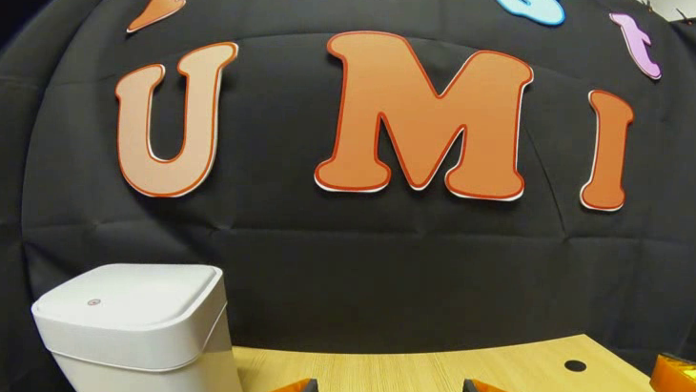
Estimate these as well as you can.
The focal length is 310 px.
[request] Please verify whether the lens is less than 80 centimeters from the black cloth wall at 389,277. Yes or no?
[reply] Yes.
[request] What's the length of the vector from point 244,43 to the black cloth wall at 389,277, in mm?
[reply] 550 millimeters.
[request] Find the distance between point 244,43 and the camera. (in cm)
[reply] 46.4 centimeters.
